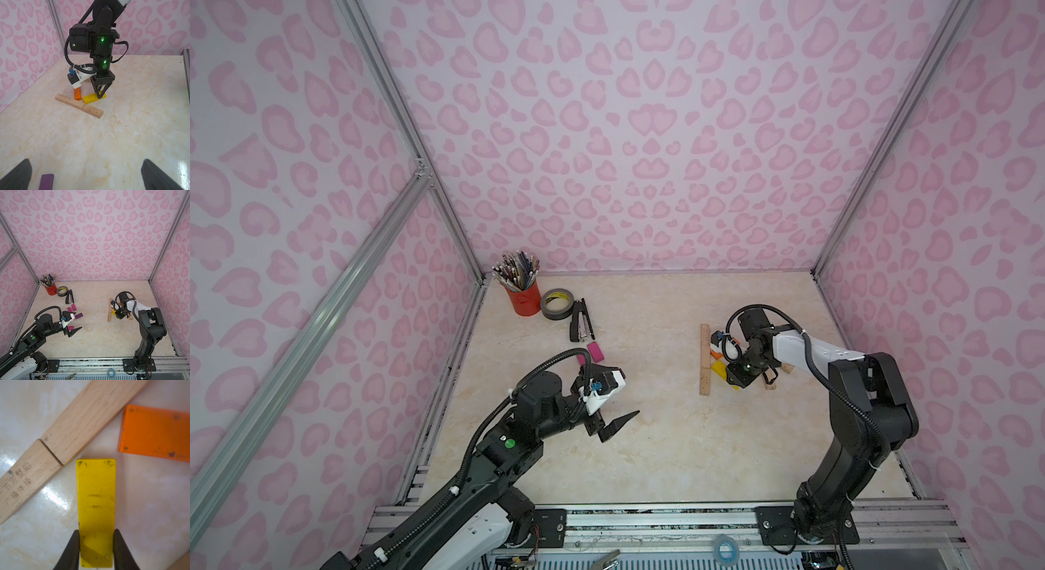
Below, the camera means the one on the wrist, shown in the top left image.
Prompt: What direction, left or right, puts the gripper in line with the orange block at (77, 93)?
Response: It's left for the orange block at (77, 93).

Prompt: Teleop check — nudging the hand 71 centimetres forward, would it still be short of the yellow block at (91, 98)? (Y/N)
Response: N

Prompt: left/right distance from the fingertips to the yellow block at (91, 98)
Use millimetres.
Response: That's 22 millimetres right.

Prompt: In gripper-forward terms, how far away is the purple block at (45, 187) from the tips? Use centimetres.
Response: About 9.1 centimetres along the axis.

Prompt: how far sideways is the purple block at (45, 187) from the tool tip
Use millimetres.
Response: Approximately 97 millimetres left.

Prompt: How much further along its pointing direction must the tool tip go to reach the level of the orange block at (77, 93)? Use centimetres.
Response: Still 38.4 centimetres.

